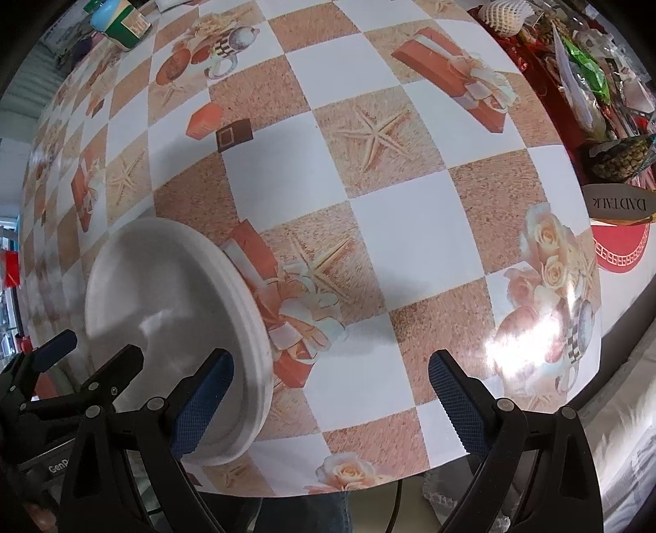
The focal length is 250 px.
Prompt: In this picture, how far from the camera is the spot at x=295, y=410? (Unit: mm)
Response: 176 mm

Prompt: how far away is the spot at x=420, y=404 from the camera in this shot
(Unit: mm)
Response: 167 mm

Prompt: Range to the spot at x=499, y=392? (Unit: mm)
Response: 158 mm

